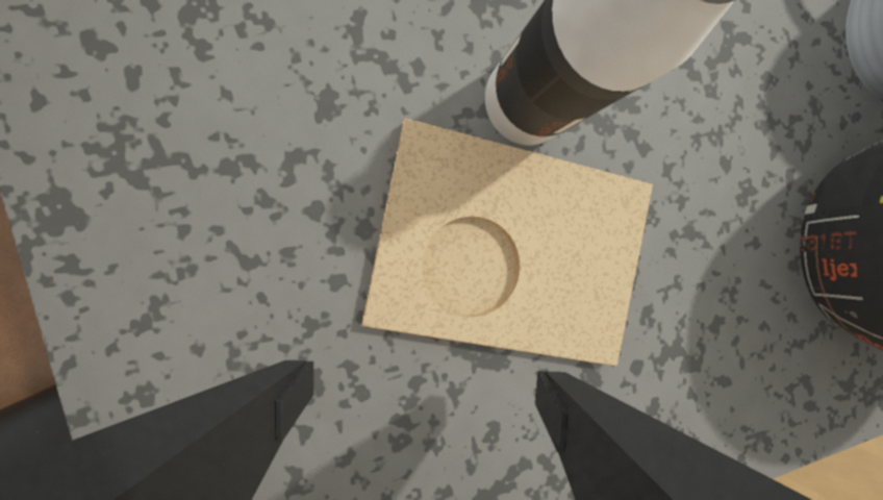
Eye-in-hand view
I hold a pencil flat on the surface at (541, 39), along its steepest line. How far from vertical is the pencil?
0 degrees
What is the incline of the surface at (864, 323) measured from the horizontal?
74 degrees
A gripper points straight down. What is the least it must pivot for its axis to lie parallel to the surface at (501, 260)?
90 degrees
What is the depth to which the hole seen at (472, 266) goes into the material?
0.006 m
